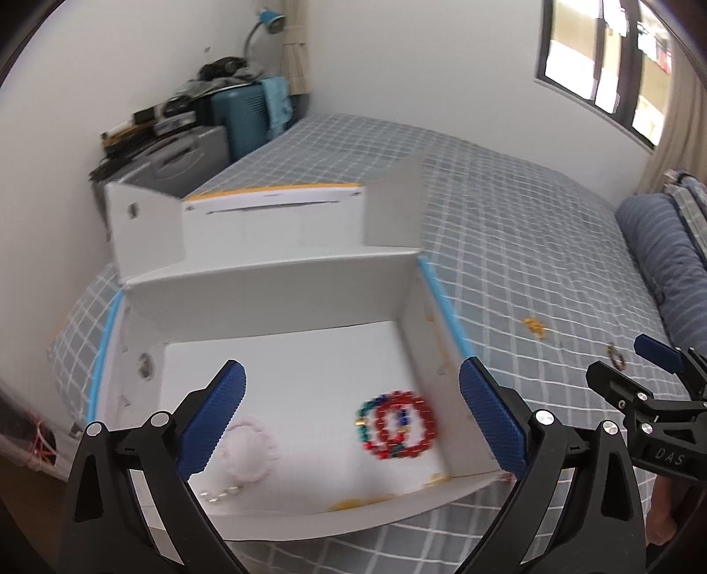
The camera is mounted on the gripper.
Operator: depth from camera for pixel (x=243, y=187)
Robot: 661 millimeters.
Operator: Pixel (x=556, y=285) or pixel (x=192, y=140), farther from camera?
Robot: Pixel (x=192, y=140).
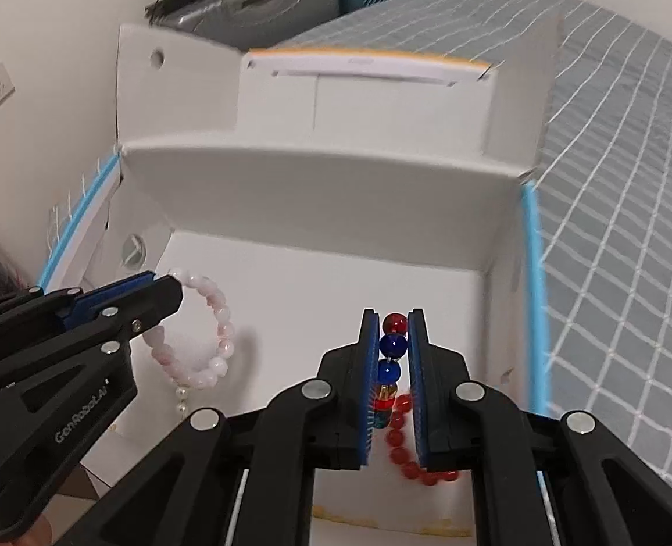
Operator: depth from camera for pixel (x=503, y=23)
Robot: 631 millimeters.
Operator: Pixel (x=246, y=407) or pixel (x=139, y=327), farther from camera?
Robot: Pixel (x=246, y=407).
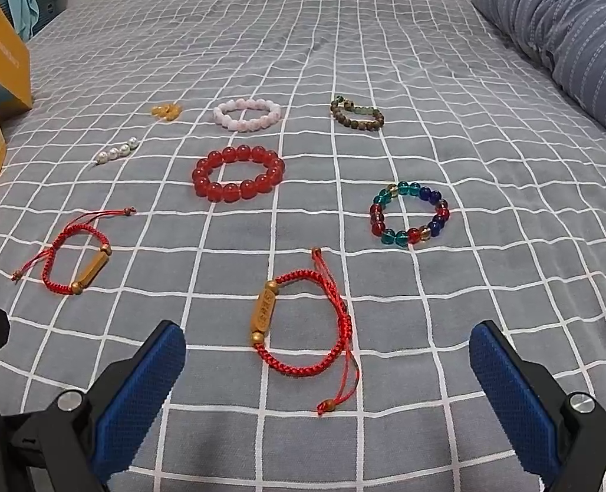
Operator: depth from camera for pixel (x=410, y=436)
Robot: 159 millimeters.
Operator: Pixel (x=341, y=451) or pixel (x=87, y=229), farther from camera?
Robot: Pixel (x=87, y=229).
